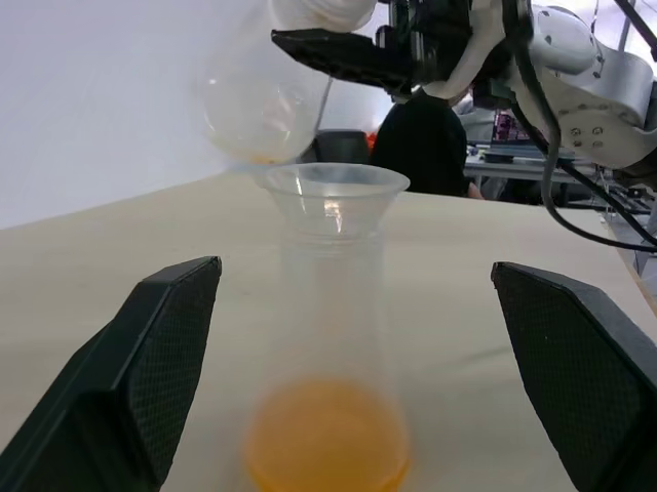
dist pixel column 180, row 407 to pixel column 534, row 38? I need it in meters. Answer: About 0.237 meters.
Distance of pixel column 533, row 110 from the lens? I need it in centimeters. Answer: About 23.2 centimeters.
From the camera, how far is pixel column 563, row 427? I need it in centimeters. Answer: About 7.2 centimeters.
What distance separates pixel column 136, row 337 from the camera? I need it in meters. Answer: About 0.062 meters.
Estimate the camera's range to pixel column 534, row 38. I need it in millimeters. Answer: About 209 millimeters.
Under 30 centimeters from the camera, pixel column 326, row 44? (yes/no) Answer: Yes.
